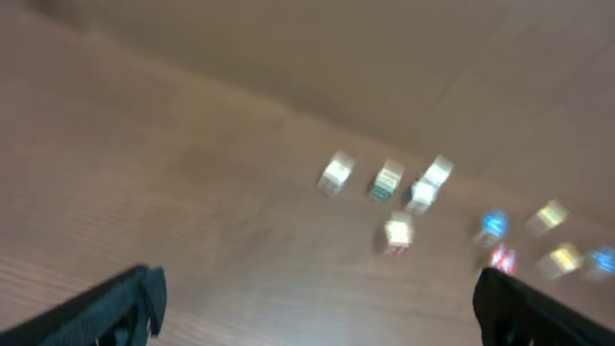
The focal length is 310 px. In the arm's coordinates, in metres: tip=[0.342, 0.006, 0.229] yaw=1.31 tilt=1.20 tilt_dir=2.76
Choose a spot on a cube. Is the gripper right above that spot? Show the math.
Cube: at (338, 169)
Where the gripper would land: below the image
Error right in the image ≈ 0.109 m
Error up in the image ≈ 0.261 m
Image right, in the arm's axes = (cos(yaw), sin(yaw)) = (cos(1.31), sin(1.31)) = (0.258, 0.966)
Image up, in the arm's axes = (-sin(yaw), cos(yaw)) = (-0.966, 0.258)
Move = error right * image right + error up * image up = 0.109 * (0.258, 0.966) + 0.261 * (-0.966, 0.258) = (-0.224, 0.173) m
Target = tip + move = (0.342, 0.006) + (-0.224, 0.173) = (0.118, 0.179) m
Distance to move = sqrt((-0.224)^2 + 0.173^2) = 0.283 m
Lined up (within 0.02 m)? 0.283 >= 0.02, so no
